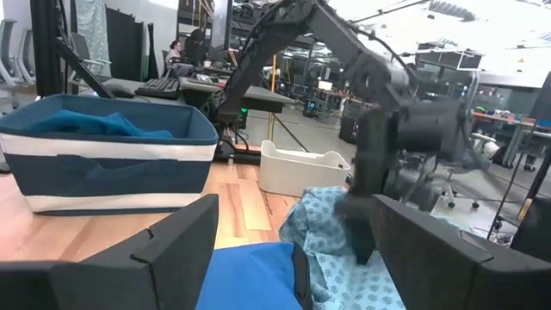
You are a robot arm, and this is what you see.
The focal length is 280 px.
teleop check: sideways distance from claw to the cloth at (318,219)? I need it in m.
0.049 m right.
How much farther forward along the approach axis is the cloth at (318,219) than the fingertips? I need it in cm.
~22.3 cm.
